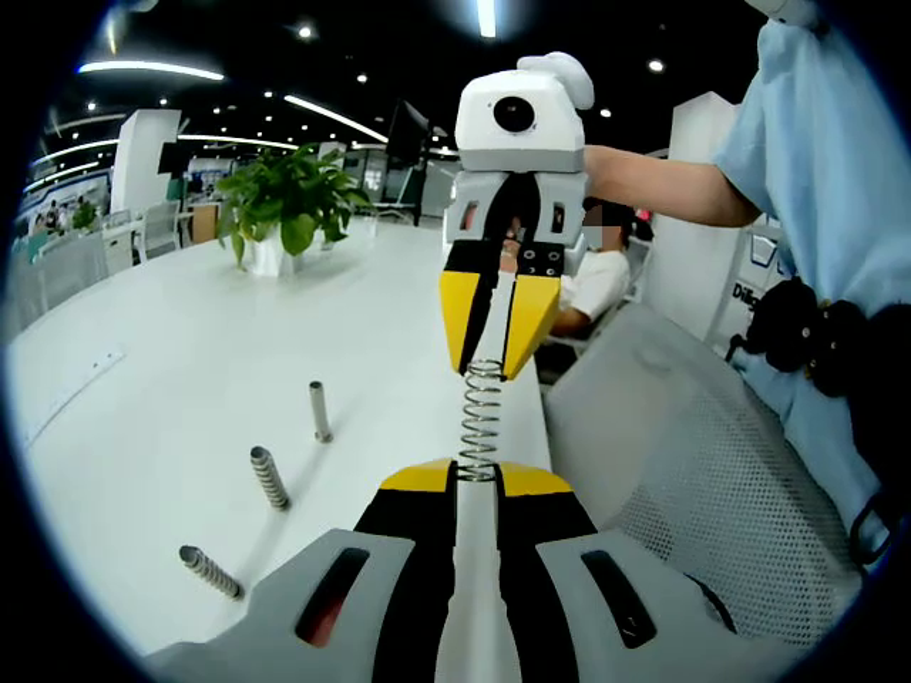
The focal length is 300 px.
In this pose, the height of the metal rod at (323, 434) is 6 centimetres.
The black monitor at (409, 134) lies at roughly 158 centimetres from the camera.
